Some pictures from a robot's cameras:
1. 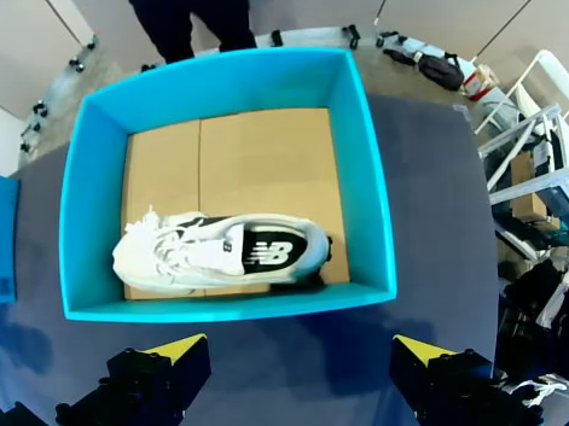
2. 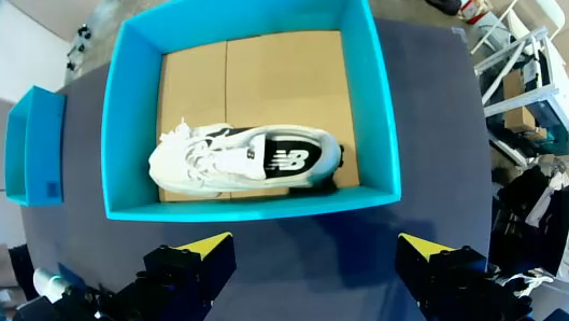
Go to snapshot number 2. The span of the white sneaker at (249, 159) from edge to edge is 7.5 centimetres.
